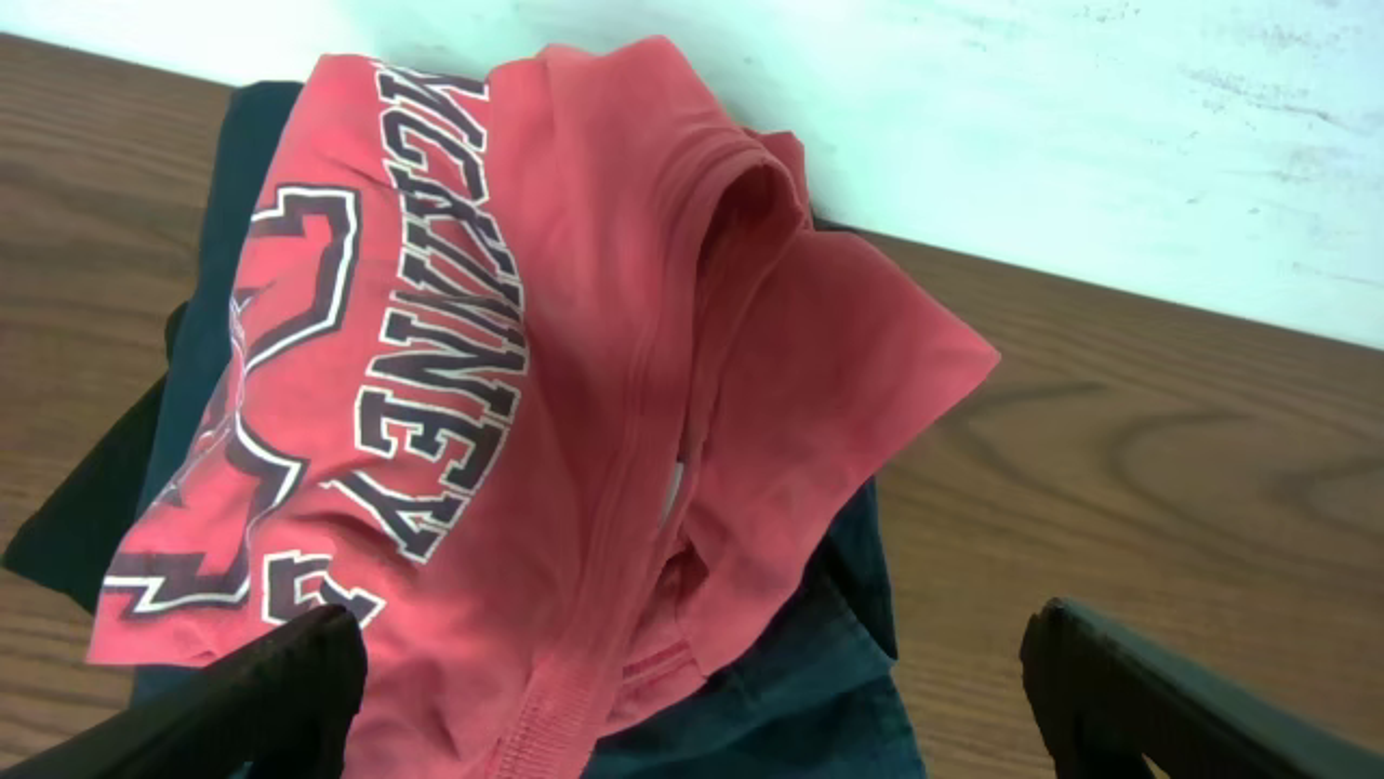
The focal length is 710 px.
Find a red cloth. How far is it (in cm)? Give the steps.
Position in the image: (559, 332)
Edge pixels: (236, 286), (814, 546)
Span in the image = sqrt((814 - 236)**2 + (546 - 286)**2) = 634 px
Physical span ~ 20.4 cm
Depth = focal length * physical span / span in the image = 710 * 20.4 / 634 = 22.8 cm
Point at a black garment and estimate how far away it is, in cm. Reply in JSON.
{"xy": [794, 715], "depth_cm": 21.2}
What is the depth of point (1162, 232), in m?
0.370
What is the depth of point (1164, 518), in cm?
36.9
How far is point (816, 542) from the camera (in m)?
0.219
